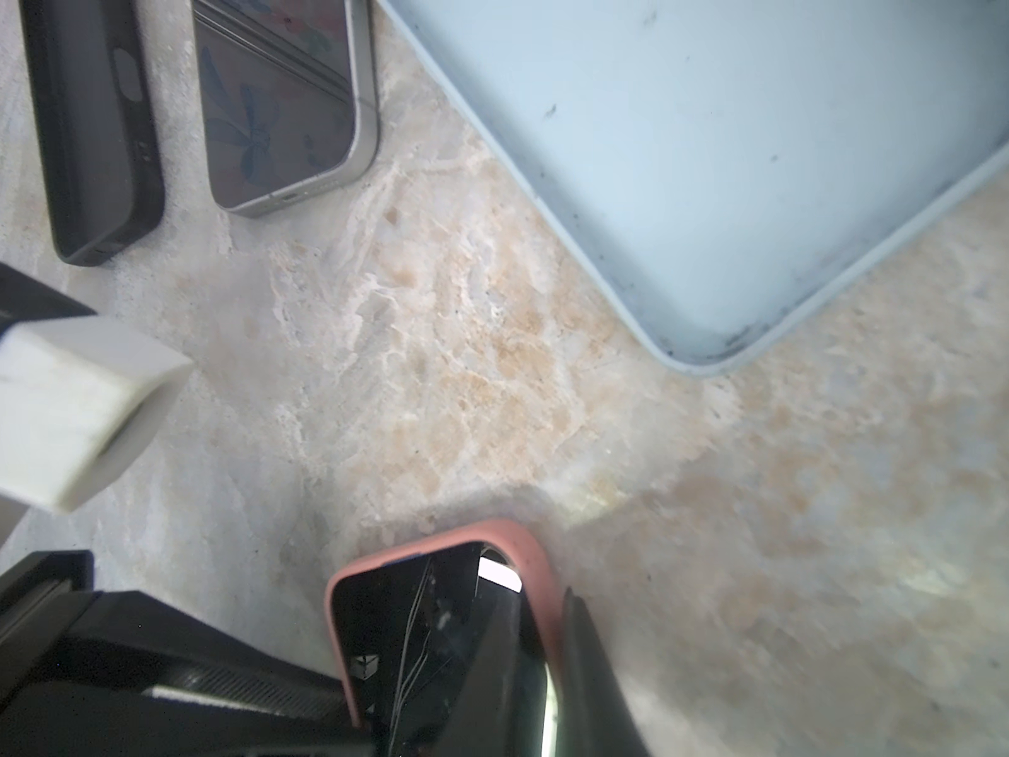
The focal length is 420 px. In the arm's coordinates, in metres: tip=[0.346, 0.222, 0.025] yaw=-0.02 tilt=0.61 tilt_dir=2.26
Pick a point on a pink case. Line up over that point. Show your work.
Pink case: pixel (503, 534)
Spot straight below the gripper: (544, 611)
Error right in the picture ≈ -0.012 m
Error up in the picture ≈ 0.015 m
Picture right, in the arm's axes = (cos(yaw), sin(yaw)) = (cos(-0.02), sin(-0.02)) = (1.000, -0.020)
Picture up, in the arm's axes = (-sin(yaw), cos(yaw)) = (0.020, 1.000)
Move = error right × picture right + error up × picture up = -0.012 × (1.000, -0.020) + 0.015 × (0.020, 1.000) = (-0.012, 0.015) m
Target = tip + move = (0.346, 0.222) + (-0.012, 0.015) = (0.334, 0.237) m
Distance to move = √((-0.012)² + 0.015²) = 0.019 m
Lined up already (within 0.02 m)? 0.019 < 0.02, so yes
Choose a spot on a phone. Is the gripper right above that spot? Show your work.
Phone: pixel (284, 53)
Spot straight below the gripper: (544, 611)
Error right in the picture ≈ -0.083 m
Error up in the picture ≈ 0.142 m
Picture right, in the arm's axes = (cos(yaw), sin(yaw)) = (cos(-0.02), sin(-0.02)) = (1.000, -0.020)
Picture up, in the arm's axes = (-sin(yaw), cos(yaw)) = (0.020, 1.000)
Move = error right × picture right + error up × picture up = -0.083 × (1.000, -0.020) + 0.142 × (0.020, 1.000) = (-0.080, 0.144) m
Target = tip + move = (0.346, 0.222) + (-0.080, 0.144) = (0.266, 0.366) m
Distance to move = √((-0.080)² + 0.144²) = 0.165 m
Lined up (within 0.02 m)? 0.165 ≥ 0.02, so no
